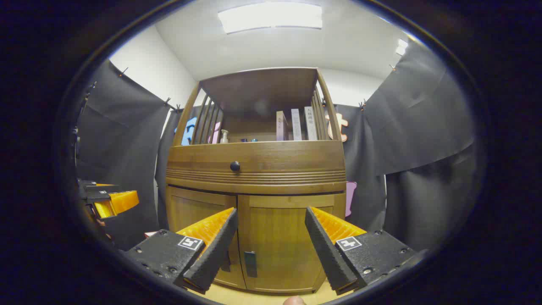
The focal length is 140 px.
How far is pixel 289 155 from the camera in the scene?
33.3 centimetres

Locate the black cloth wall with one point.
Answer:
[419,127]

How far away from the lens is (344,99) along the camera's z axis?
1107mm

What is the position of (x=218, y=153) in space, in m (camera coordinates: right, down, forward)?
(-0.147, -0.007, 0.353)

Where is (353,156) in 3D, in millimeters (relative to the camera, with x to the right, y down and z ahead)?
(627, 3, 902)

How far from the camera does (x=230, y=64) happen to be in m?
1.66

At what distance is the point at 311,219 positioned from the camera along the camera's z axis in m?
0.12

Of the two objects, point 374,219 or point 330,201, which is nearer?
point 330,201

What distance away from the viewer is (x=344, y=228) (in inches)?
3.26

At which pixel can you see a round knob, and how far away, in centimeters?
[235, 166], 32.2 centimeters

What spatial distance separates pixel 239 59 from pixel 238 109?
64.52 inches

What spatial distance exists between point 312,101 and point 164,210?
4.516 feet

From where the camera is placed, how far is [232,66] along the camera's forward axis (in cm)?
170.8

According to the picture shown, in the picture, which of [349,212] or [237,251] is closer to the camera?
[237,251]

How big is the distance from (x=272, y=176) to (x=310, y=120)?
430mm

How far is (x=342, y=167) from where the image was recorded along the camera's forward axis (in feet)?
1.01

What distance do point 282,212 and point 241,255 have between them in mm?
197

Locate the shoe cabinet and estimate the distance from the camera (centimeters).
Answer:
(254, 203), 31.0 centimeters

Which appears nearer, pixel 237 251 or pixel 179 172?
pixel 237 251

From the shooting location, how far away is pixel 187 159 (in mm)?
356
